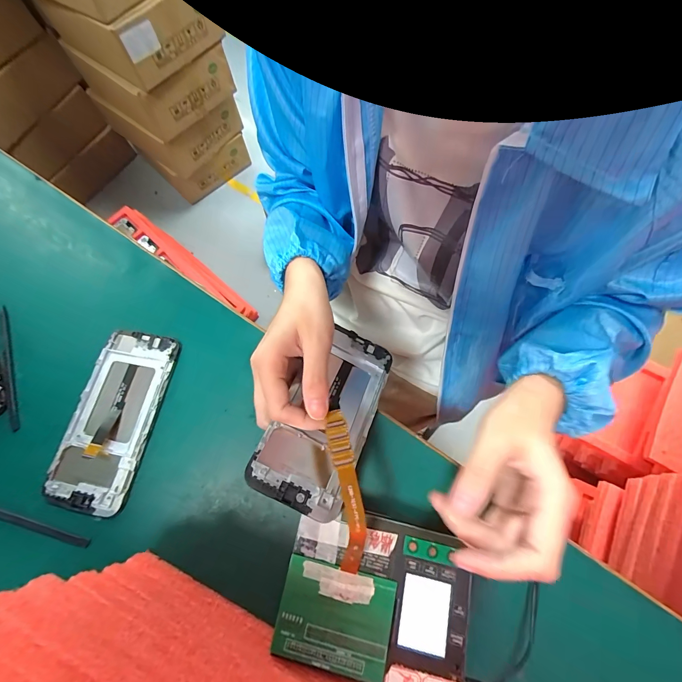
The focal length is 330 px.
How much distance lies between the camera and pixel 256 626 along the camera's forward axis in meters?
0.24

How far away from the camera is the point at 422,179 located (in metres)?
0.28

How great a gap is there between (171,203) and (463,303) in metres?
1.52

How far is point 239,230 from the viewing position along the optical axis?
1667mm

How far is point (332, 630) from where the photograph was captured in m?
0.22

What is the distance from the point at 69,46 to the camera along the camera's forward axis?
94.3 centimetres

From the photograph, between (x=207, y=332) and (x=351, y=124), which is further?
(x=207, y=332)

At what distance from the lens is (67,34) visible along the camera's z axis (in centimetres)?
91.4

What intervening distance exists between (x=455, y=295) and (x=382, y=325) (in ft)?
0.52

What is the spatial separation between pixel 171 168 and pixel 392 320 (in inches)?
49.10

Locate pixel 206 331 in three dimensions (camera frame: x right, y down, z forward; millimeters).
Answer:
(-312, -22, 754)

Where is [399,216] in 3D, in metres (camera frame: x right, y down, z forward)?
(0.055, -0.117, 0.307)

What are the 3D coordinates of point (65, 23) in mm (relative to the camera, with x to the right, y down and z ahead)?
(-761, -877, 898)

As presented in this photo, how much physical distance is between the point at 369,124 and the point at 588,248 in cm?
18.5

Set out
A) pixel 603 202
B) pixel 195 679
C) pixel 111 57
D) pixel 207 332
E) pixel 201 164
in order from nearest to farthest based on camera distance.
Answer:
pixel 195 679, pixel 603 202, pixel 207 332, pixel 111 57, pixel 201 164

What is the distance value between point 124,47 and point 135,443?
1.05 metres

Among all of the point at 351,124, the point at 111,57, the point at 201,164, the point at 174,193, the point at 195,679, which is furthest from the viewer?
the point at 174,193

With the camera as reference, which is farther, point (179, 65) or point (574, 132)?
point (179, 65)

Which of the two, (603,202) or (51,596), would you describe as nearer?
(51,596)

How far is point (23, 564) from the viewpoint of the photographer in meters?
0.29

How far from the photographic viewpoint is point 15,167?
406 mm

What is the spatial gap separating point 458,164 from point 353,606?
0.32 meters

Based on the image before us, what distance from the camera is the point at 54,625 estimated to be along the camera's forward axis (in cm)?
16.5
